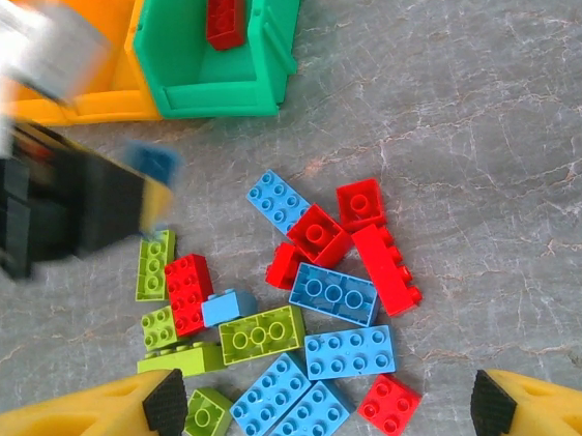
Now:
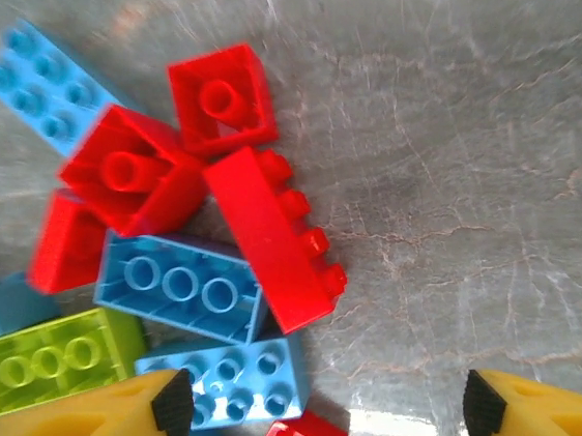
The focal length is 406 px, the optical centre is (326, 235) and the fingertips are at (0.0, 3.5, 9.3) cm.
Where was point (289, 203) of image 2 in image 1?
[393, 252]
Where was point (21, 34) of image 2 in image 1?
[268, 175]
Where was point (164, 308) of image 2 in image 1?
[323, 306]
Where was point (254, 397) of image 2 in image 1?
[368, 358]
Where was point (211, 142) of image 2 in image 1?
[355, 222]
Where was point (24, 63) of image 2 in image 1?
[267, 187]
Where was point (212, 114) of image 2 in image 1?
[356, 210]
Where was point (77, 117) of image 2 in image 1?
[288, 211]
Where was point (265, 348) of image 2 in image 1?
[376, 329]
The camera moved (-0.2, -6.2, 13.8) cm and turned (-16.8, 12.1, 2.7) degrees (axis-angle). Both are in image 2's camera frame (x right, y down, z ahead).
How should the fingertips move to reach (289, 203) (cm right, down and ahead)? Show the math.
Same point in image 1: (393, 252)
Lens distortion: small
Corrected for the turn = (393, 252) rotated by (16.8, -12.1, -2.7) degrees = (305, 130)
Parallax in y = 130 - 203 = -73 px
Pixels from centre = 130 - 235 = -105 px
Depth = (focal length * move down - pixels from centre * move ahead) / parallax = (406 * (-6.2) - (-105) * 13.8) / (-73) = (-2517.2 - (-1449)) / (-73) = -1068.2 / (-73) = 14.6 cm
Right of the camera = (x - centre x) * depth / focal length = (289 - 326) * 14.6 / 406 = -1.3 cm
Down from the camera = (y - centre y) * depth / focal length = (203 - 235) * 14.6 / 406 = -1.2 cm
From the fingertips = (right, down, depth) - fingertips = (-1.3, -1.2, 14.6) - (0.0, 3.5, 9.3) = (-1.3, -4.7, 5.3) cm
Would the fingertips close on that exact spot? no
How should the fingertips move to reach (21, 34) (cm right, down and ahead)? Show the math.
Same point in image 1: (268, 175)
Lens distortion: small
Corrected for the turn = (268, 175) rotated by (16.8, -12.1, -2.7) degrees = (159, 41)
Parallax in x = 159 - 21 = 138 px
Pixels from centre = 159 - 326 = -167 px
Depth = (focal length * move right - pixels from centre * move ahead) / parallax = (406 * (-0.2) - (-167) * 13.8) / 138 = (-81.2 - (-2304.6)) / 138 = 2223.4 / 138 = 16.1 cm
Right of the camera: about -12.2 cm
Down from the camera: about -8.1 cm
From the fingertips = (right, down, depth) - fingertips = (-12.2, -8.1, 16.1) - (0.0, 3.5, 9.3) = (-12.2, -11.6, 6.8) cm
Would the fingertips close on that exact spot? no
